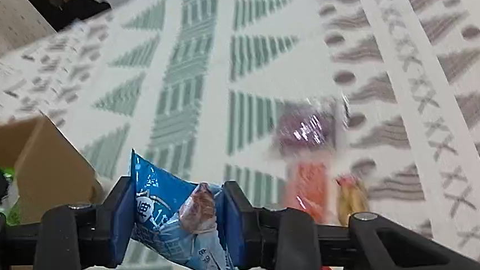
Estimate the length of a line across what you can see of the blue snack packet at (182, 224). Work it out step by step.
Real size ~ 2.7 cm
Endpoints: (168, 259), (199, 183)
Size in the image = sqrt((199 - 168)**2 + (259 - 183)**2) = 82 px
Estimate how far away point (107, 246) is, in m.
0.090
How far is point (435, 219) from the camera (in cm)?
20.7
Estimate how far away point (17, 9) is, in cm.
99.0
